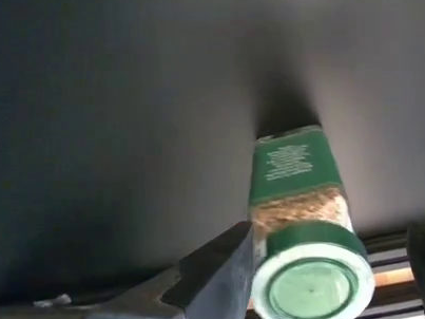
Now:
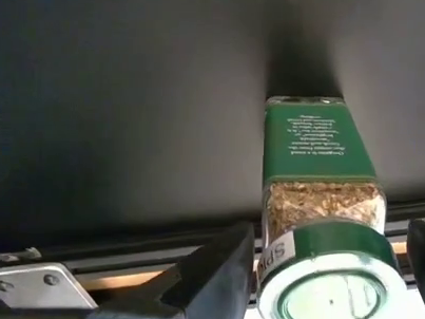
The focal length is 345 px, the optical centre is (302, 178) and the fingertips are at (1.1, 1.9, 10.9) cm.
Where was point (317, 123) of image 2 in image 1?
[293, 150]
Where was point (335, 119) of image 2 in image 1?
[309, 144]
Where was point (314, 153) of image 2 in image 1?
[287, 175]
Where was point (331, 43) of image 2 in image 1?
[309, 84]
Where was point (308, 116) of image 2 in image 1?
[286, 147]
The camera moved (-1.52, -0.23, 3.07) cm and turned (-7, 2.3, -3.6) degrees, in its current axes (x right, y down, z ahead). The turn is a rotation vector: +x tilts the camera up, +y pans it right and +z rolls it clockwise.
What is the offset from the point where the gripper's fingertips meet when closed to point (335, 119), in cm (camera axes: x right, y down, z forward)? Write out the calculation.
Match in image 1: (309, 144)
Lens distortion: small
Without the rotation = (309, 144) rotated by (7, -2.3, 3.6) degrees = (299, 101)
Shift in x = 299 - 335 = -36 px
Pixels from centre = 299 - 302 = -3 px
Depth = (focal length * move right - pixels from centre * move ahead) / shift = (345 * (-1.52) - (-3) * 3.07) / (-36) = (-524.4 - (-9.21)) / (-36) = -515.19 / (-36) = 14.3 cm
Right of the camera = (x - centre x) * depth / focal length = (335 - 302) * 14.3 / 345 = 1.4 cm
Down from the camera = (y - centre y) * depth / focal length = (119 - 178) * 14.3 / 345 = -2.4 cm
Offset = (right, down, depth) - fingertips = (1.4, -2.4, 14.3) - (1.1, 1.9, 10.9) = (0.3, -4.3, 3.4) cm
Between the fingers? no
